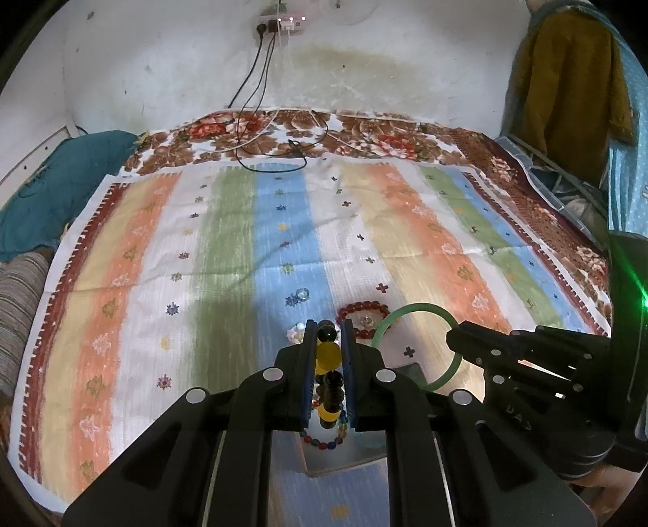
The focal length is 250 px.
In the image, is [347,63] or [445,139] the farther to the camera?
[445,139]

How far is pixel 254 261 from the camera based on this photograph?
1.329ft

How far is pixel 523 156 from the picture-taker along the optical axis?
0.86 m

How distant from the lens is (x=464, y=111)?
0.90 meters

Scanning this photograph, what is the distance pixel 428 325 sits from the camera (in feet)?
1.15

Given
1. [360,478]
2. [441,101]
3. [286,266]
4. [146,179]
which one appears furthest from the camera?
[441,101]

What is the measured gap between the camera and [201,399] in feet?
0.20

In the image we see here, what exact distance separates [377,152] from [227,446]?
0.87m

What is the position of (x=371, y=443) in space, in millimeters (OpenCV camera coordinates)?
(50, 203, 232)

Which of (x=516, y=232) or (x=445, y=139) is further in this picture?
(x=445, y=139)

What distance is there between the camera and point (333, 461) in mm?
213

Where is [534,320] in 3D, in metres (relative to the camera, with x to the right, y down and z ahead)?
(0.420, 0.108, 0.370)

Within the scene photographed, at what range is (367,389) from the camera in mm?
73

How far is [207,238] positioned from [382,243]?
0.33 m

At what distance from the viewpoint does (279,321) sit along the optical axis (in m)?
0.34

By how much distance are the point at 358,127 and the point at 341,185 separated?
39.0cm

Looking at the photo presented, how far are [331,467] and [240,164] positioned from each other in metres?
0.71
